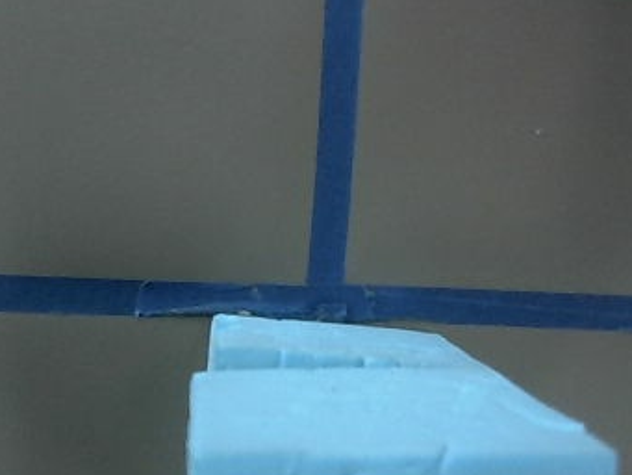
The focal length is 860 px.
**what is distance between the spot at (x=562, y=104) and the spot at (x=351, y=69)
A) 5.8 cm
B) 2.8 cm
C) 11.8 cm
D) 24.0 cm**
A

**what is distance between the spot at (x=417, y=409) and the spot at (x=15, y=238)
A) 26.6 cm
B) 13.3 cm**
B

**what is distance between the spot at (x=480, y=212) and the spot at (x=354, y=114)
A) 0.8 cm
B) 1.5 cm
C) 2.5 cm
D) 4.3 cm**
D

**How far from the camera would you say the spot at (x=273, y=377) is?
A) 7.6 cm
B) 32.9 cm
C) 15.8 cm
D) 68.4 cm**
C

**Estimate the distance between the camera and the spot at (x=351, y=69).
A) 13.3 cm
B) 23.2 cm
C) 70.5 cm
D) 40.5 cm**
B

